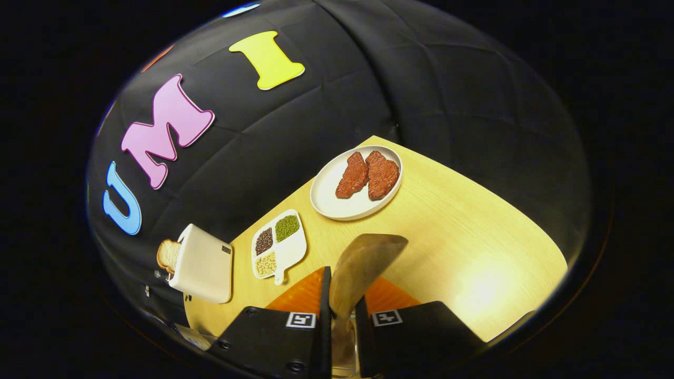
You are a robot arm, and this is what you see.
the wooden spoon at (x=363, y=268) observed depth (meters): 0.071
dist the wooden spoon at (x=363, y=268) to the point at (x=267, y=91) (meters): 0.568
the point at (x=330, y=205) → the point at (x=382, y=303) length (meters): 0.276
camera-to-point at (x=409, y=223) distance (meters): 0.238
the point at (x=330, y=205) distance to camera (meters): 0.346
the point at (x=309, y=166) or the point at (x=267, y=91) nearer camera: point at (x=267, y=91)
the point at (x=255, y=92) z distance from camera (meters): 0.380
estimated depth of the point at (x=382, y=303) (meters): 0.077
